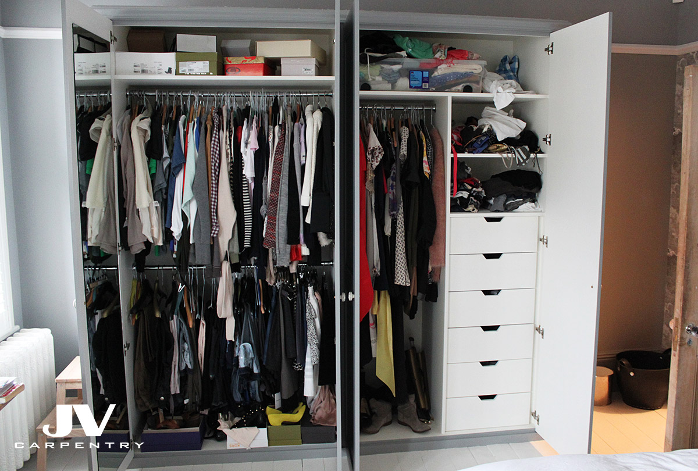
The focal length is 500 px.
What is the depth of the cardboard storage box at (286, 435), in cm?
279.9
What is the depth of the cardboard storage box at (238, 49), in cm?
272.3
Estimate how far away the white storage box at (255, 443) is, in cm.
278.1
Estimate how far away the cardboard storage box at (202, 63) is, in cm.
256.2
